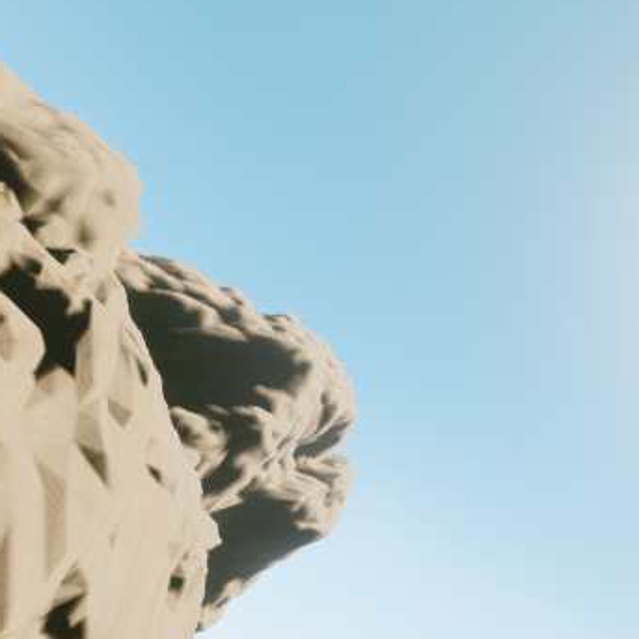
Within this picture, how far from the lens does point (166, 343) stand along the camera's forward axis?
3485 cm

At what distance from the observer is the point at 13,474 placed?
1187 centimetres

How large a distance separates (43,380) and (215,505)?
2449cm

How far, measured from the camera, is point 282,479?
44.4 meters

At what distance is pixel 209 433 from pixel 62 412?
62.3ft

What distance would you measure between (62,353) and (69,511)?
5159 millimetres

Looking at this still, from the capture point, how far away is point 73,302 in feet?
56.8

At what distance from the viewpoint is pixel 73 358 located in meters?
16.0

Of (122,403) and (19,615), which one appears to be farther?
(122,403)

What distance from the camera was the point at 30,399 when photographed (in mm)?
13828

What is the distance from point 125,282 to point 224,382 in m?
7.97

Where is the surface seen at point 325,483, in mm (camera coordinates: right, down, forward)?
(507, 13746, 47595)

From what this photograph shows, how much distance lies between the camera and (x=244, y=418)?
3516 centimetres

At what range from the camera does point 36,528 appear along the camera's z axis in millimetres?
11445

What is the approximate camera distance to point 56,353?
15.9m

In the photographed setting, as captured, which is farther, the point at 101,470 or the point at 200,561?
the point at 200,561

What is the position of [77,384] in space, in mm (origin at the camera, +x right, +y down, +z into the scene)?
(-6109, 1782, 15309)

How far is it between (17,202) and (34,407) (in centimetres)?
1035

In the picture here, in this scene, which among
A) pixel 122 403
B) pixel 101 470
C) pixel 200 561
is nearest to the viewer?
pixel 101 470

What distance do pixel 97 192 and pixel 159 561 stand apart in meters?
14.6

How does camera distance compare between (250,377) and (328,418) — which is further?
(328,418)

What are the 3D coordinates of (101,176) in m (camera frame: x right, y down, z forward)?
(-8.64, -5.46, 25.12)

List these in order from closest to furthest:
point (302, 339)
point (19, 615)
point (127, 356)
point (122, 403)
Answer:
point (19, 615), point (122, 403), point (127, 356), point (302, 339)
